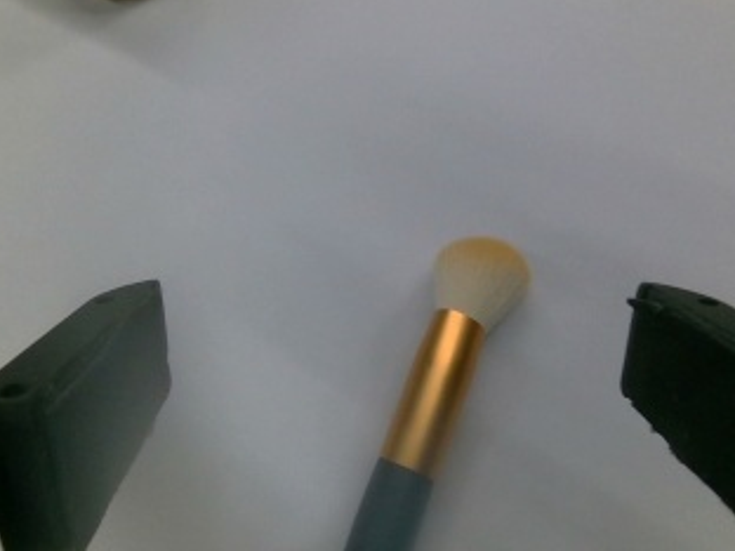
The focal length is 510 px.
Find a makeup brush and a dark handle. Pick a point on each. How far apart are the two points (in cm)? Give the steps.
Makeup brush: at (481, 269), depth ≈ 15.2 cm
Dark handle: at (399, 488), depth ≈ 13.5 cm
Offset across the image ≈ 6.3 cm
Depth offset = 15.2 - 13.5 = 1.7 cm
Straight-line distance = √(offset across the image² + depth offset²) = √(6.3² + 1.7²) = 6.5 cm
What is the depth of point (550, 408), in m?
0.157
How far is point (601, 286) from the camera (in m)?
0.174
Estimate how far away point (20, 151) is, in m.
0.218
